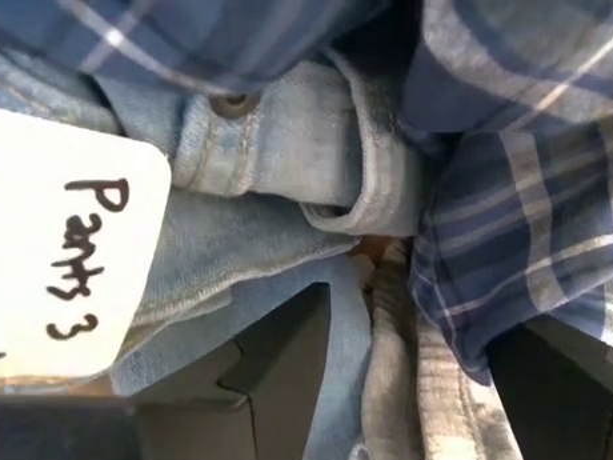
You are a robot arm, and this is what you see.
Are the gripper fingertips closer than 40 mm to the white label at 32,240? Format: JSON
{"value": false}
